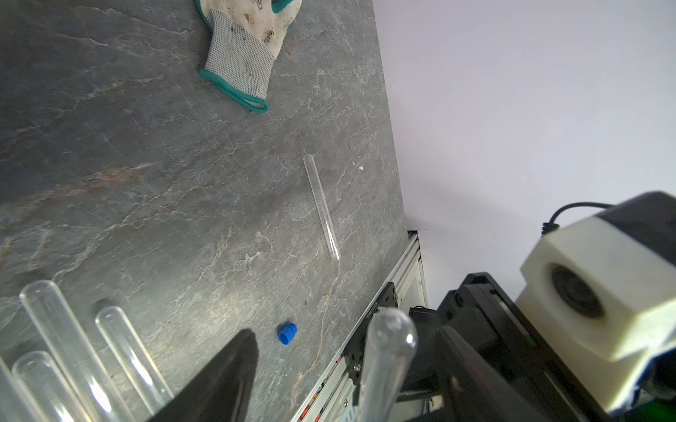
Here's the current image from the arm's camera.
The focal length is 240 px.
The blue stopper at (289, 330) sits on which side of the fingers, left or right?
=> Left.
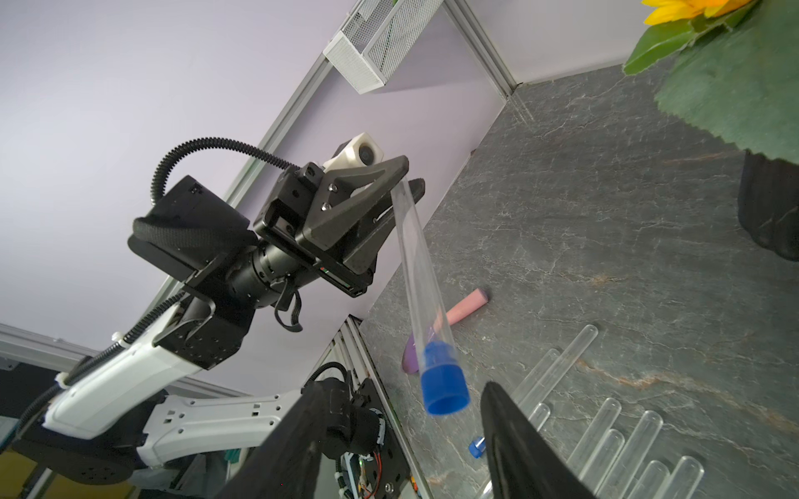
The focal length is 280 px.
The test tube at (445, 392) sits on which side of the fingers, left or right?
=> Right.
